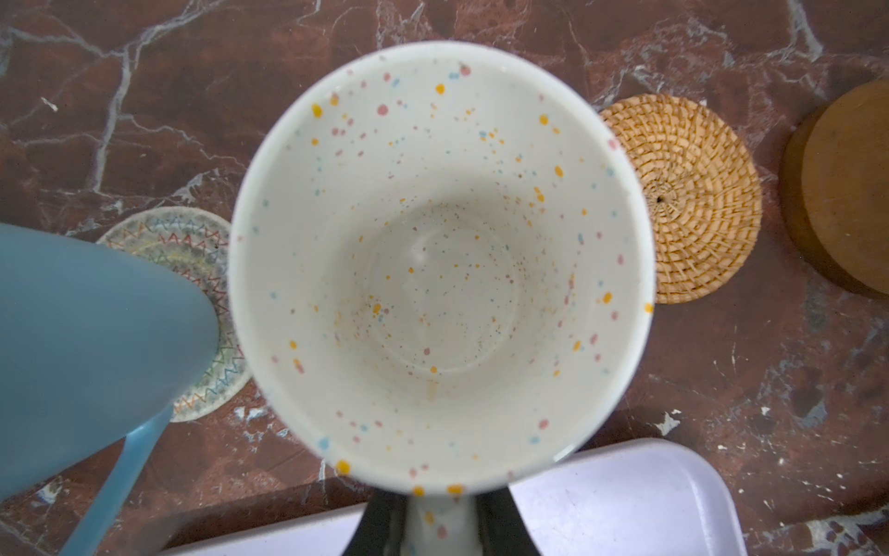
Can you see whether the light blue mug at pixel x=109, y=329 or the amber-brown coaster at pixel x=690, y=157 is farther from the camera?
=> The amber-brown coaster, by depth.
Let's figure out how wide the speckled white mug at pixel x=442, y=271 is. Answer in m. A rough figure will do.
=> Probably around 0.09 m.
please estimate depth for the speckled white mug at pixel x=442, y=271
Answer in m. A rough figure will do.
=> Around 0.14 m.
